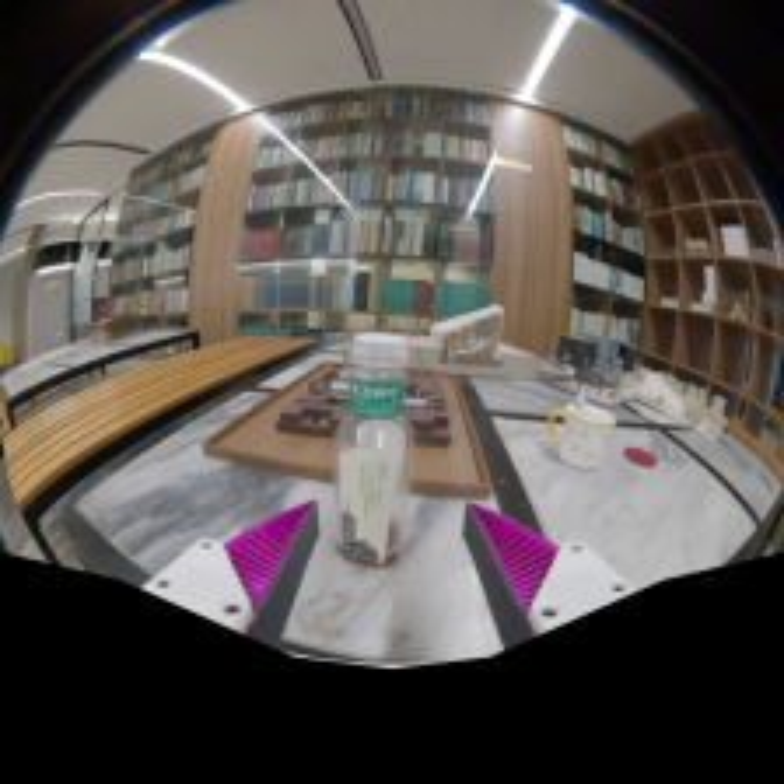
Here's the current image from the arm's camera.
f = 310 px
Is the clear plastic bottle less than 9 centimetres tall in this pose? No.
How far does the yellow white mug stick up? Approximately 9.0 centimetres.
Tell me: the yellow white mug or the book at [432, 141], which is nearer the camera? The yellow white mug.
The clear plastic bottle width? Approximately 5.3 centimetres.
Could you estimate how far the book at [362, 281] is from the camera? Approximately 241.9 centimetres.
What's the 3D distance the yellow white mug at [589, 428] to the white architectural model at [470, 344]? Approximately 69.6 centimetres.
